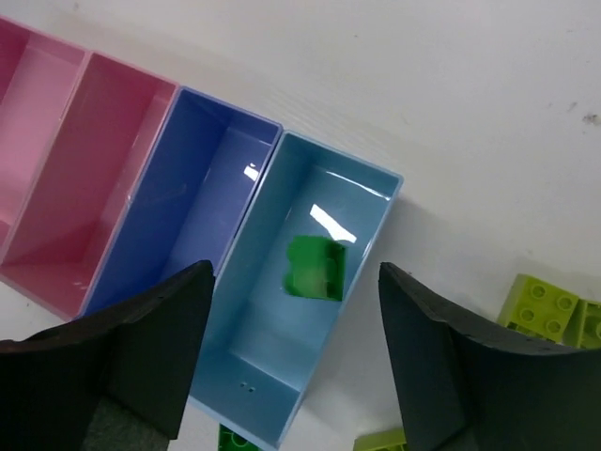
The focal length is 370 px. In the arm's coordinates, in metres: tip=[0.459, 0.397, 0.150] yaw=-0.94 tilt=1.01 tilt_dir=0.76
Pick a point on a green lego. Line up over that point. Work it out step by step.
Green lego: at (537, 309)
Going straight down, the gripper lands at: (315, 270)
Gap right in the picture ~ 0.127 m
Gap up in the picture ~ -0.025 m
Picture right, in the arm's axes = (cos(yaw), sin(yaw)) = (cos(-0.94), sin(-0.94)) = (0.590, -0.808)
Picture up, in the arm's axes = (-sin(yaw), cos(yaw)) = (0.808, 0.590)
Move = gap right * picture right + gap up * picture up = 0.127 * (0.590, -0.808) + (-0.025) * (0.808, 0.590) = (0.055, -0.117) m
New position = tip + move = (0.459, 0.397) + (0.055, -0.117) = (0.514, 0.280) m
Distance to move = sqrt(0.055**2 + (-0.117)**2) = 0.129 m
Lined up before the move (within 0.02 m)? 0.129 >= 0.02, so no
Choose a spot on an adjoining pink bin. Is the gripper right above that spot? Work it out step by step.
Adjoining pink bin: at (119, 103)
Going straight down, the gripper lands at: (315, 270)
Gap right in the picture ~ -0.164 m
Gap up in the picture ~ 0.128 m
Picture right, in the arm's axes = (cos(yaw), sin(yaw)) = (cos(-0.94), sin(-0.94)) = (0.590, -0.808)
Picture up, in the arm's axes = (-sin(yaw), cos(yaw)) = (0.808, 0.590)
Move = gap right * picture right + gap up * picture up = -0.164 * (0.590, -0.808) + 0.128 * (0.808, 0.590) = (0.007, 0.208) m
New position = tip + move = (0.459, 0.397) + (0.007, 0.208) = (0.466, 0.605) m
Distance to move = sqrt(0.007**2 + 0.208**2) = 0.208 m
Lined up (within 0.02 m)? 0.208 >= 0.02, so no
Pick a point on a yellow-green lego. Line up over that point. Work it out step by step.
Yellow-green lego: at (583, 331)
Going straight down, the gripper lands at: (315, 270)
Gap right in the picture ~ 0.152 m
Gap up in the picture ~ -0.037 m
Picture right, in the arm's axes = (cos(yaw), sin(yaw)) = (cos(-0.94), sin(-0.94)) = (0.590, -0.808)
Picture up, in the arm's axes = (-sin(yaw), cos(yaw)) = (0.808, 0.590)
Move = gap right * picture right + gap up * picture up = 0.152 * (0.590, -0.808) + (-0.037) * (0.808, 0.590) = (0.060, -0.145) m
New position = tip + move = (0.459, 0.397) + (0.060, -0.145) = (0.519, 0.252) m
Distance to move = sqrt(0.060**2 + (-0.145)**2) = 0.157 m
Lined up before the move (within 0.02 m)? 0.157 >= 0.02, so no
